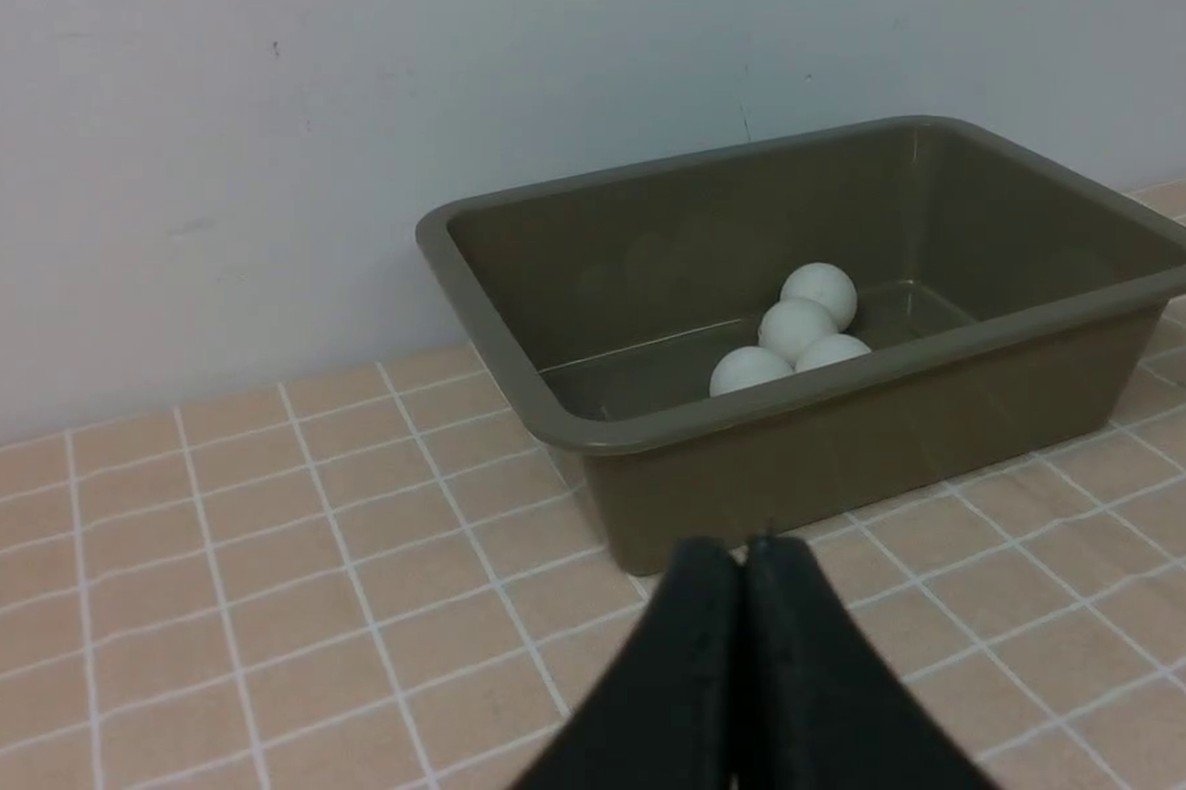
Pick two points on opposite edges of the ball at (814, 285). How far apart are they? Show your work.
Actual size: about 3.7 cm
Edge pixels: (792, 273), (855, 308)
Size in the image = sqrt((855 - 792)^2 + (308 - 273)^2) = 72 px
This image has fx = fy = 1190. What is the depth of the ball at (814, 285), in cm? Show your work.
Distance = focal length * actual size / size in the image = 1190 * 3.7 / 72 = 61.2 cm
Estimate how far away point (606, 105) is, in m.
0.616
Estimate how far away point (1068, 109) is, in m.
0.748
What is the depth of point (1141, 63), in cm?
75.7
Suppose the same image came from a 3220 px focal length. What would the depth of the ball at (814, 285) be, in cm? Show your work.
Distance = focal length * actual size / size in the image = 3220 * 3.7 / 72 = 165.5 cm
